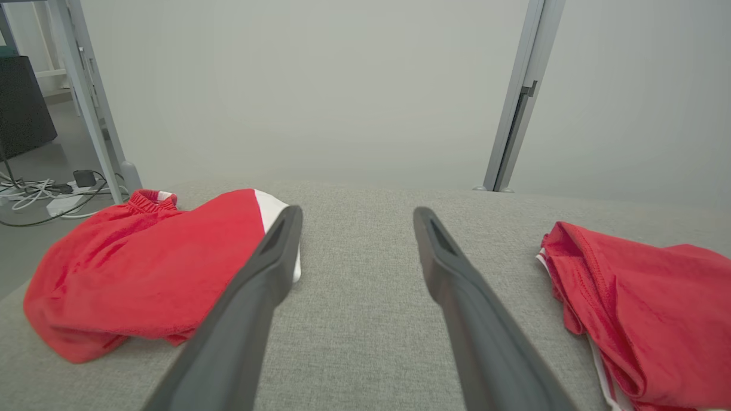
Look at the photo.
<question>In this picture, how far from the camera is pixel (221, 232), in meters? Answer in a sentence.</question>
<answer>Pixel (221, 232) appears at a camera distance of 0.279 meters.</answer>
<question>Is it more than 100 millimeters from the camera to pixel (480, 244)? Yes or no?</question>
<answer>yes</answer>
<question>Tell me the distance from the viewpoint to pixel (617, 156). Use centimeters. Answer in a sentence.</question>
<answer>The z-distance from the camera to pixel (617, 156) is 68.6 centimeters.</answer>
